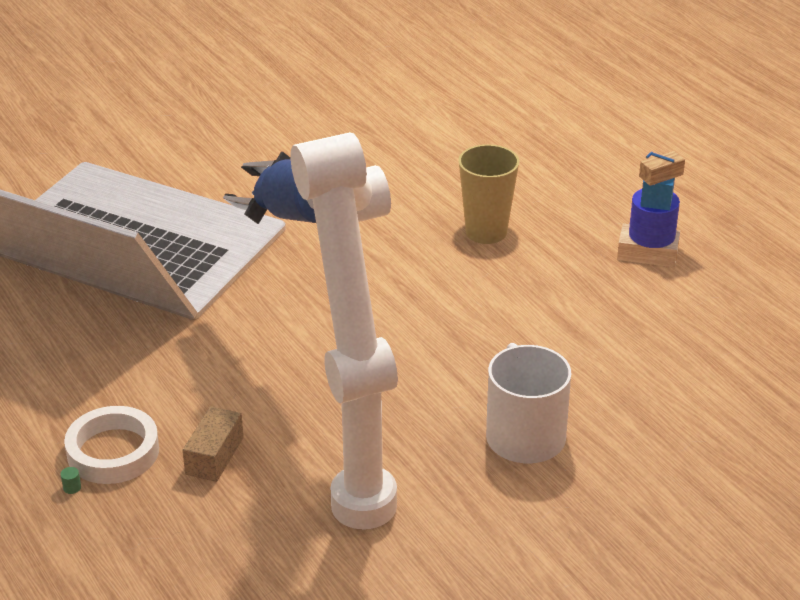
Of the cap @ column 70, row 480 and the block @ column 661, row 168, which is a longer way from the camera?
block
For this image, determine the depth of the cube @ column 657, row 195. Give it in feet.
6.6
How far is the point at column 101, row 477 from where the picture was taken? Give it in feet.
5.7
the camera and the point at column 461, row 298 more than 9 feet apart?
no
camera to the point at column 794, row 194 distance pls
Give it in feet.
7.2
Say how far the cap @ column 70, row 480 is from the block @ column 661, row 168. Give it in feet.
2.7
